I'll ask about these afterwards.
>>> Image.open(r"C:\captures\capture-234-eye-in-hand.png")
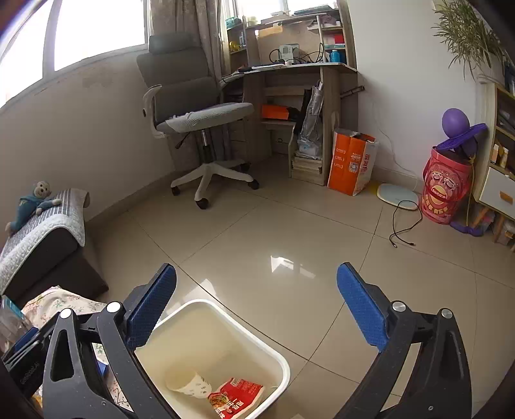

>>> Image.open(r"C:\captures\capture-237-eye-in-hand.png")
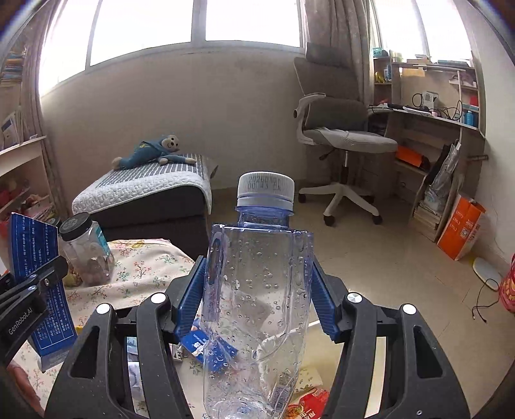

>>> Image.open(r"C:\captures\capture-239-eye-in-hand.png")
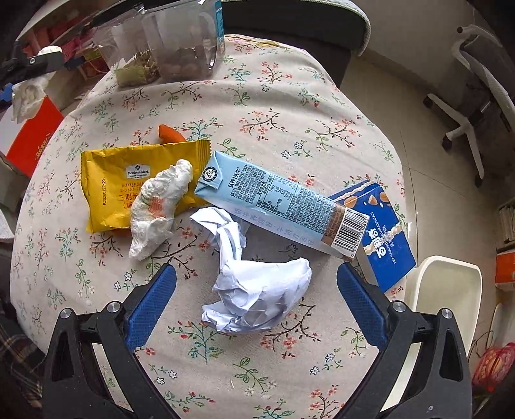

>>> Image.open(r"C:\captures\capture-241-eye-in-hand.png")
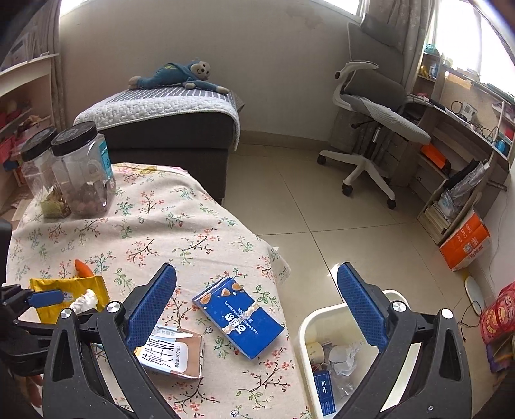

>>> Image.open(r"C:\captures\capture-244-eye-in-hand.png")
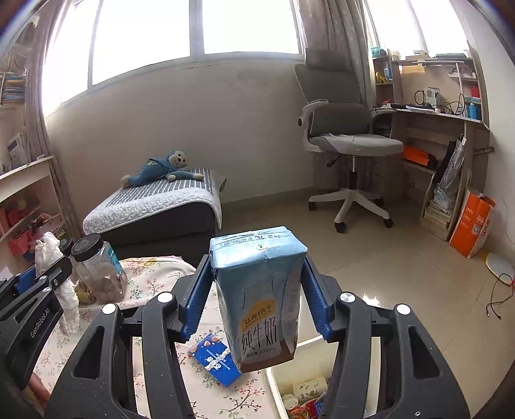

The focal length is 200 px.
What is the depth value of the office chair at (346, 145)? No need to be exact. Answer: 802 mm
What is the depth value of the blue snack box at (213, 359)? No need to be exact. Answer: 237 mm
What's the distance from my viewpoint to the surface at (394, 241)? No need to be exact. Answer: 861 mm
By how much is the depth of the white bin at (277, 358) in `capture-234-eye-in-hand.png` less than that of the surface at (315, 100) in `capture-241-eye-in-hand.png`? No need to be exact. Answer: 880 mm
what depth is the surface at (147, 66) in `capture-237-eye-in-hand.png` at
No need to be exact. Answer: 815 mm
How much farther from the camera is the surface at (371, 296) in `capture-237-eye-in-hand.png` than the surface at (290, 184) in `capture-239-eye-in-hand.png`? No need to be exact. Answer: 479 mm
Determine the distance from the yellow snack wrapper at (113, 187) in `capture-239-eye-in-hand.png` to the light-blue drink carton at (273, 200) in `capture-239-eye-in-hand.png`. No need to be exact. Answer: 139 mm
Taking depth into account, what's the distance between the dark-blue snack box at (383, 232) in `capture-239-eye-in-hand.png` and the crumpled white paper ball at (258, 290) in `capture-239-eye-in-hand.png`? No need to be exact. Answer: 128 mm
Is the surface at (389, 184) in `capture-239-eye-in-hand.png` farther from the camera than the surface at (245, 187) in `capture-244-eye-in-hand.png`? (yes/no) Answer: no
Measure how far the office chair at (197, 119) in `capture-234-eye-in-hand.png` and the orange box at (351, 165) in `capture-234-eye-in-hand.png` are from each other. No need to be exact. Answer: 781 mm
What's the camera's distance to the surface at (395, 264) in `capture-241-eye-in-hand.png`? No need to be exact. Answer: 666 mm
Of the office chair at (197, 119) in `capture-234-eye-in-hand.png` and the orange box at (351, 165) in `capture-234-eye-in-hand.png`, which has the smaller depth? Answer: the office chair
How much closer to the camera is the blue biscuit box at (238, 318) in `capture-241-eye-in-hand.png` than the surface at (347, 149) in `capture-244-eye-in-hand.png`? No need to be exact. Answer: 614 mm
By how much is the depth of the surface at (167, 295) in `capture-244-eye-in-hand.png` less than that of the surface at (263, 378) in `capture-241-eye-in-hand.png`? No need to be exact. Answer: 87 mm
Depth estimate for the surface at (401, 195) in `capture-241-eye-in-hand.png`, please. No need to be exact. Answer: 1150 mm
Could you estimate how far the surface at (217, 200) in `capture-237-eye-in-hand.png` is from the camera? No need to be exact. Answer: 1343 mm
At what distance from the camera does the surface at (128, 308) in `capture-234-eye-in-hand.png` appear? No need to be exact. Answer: 65 mm
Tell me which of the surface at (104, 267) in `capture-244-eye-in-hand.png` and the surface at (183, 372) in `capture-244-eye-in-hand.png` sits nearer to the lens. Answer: the surface at (183, 372) in `capture-244-eye-in-hand.png`
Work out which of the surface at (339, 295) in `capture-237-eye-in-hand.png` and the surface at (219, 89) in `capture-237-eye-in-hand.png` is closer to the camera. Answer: the surface at (339, 295) in `capture-237-eye-in-hand.png`
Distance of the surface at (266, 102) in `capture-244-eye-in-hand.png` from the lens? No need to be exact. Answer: 1146 mm
